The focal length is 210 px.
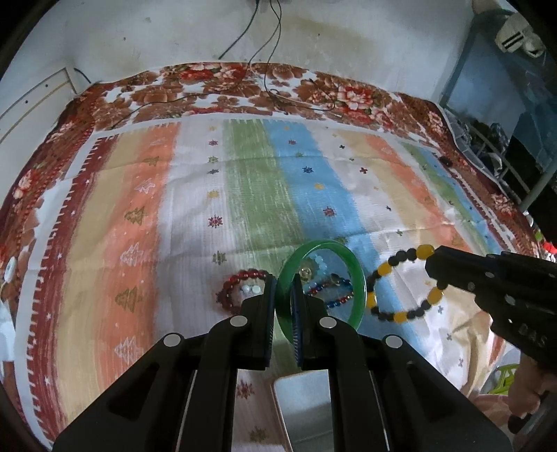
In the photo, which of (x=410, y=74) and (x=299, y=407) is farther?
(x=410, y=74)

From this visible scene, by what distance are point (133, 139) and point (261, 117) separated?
14.18 inches

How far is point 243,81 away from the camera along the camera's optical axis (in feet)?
2.228

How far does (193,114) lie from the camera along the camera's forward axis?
508mm

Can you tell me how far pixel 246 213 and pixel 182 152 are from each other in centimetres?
22.0

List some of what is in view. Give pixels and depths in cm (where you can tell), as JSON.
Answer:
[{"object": "striped cloth", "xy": [244, 195], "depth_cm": 35.9}, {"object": "floral bedspread", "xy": [223, 80], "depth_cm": 66.4}, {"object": "green bangle", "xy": [359, 278]}, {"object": "dark red bead bracelet", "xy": [241, 276]}]

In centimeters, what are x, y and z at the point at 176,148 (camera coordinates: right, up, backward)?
(-23.2, 17.7, -40.4)

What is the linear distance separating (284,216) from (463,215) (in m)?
0.571

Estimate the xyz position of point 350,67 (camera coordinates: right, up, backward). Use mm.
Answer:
(337, 805, -798)

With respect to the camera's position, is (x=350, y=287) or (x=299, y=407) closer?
(x=299, y=407)

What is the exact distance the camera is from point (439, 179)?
58.3 centimetres

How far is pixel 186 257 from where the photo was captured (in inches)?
10.61

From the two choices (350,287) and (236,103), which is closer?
(350,287)

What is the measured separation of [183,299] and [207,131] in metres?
0.401

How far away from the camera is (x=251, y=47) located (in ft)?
2.197

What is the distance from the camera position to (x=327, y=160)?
47.5cm

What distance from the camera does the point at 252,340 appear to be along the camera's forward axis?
73 millimetres

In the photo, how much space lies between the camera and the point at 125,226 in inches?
10.73
